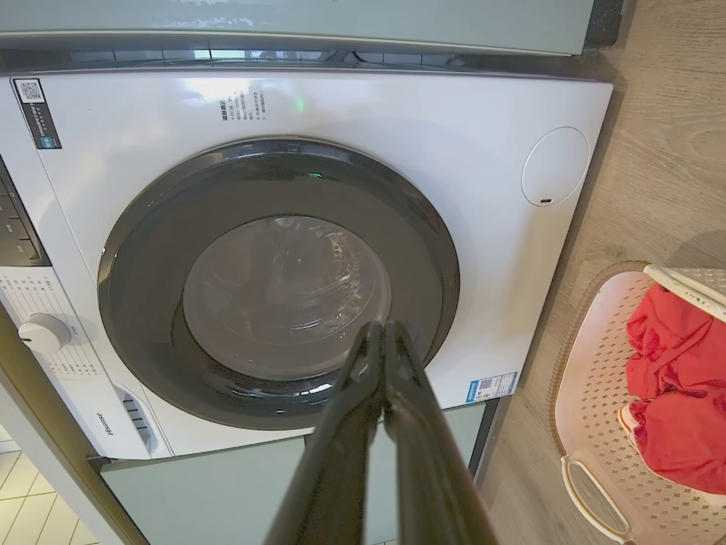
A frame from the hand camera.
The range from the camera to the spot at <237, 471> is 29.3 inches.
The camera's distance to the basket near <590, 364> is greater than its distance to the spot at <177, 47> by 2.5 inches.
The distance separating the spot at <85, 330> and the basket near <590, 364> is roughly 26.7 inches.
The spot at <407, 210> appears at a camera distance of 18.9 inches.
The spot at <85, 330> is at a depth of 20.5 inches.
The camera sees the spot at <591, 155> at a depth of 21.3 inches.
